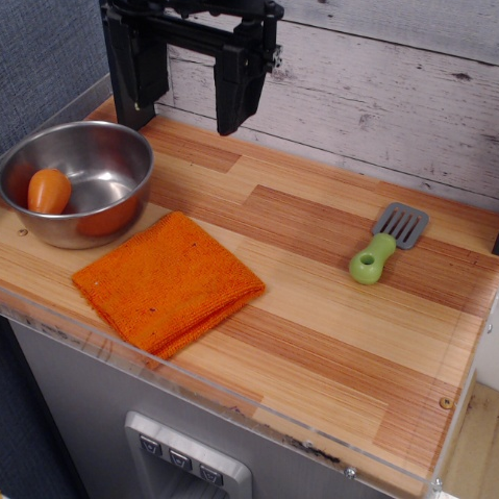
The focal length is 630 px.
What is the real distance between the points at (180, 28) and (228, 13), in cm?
3.6
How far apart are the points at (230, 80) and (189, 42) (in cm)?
3.2
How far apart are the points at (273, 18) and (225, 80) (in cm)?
3.8
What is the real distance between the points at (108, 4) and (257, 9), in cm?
8.8
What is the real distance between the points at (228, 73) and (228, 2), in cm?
3.2
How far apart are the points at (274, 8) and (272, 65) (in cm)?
2.5
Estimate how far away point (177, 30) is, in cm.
31.4
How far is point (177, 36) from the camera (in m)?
0.316
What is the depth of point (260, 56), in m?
0.299
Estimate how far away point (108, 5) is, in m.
0.329
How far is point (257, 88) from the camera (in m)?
0.329
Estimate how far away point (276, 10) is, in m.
0.286
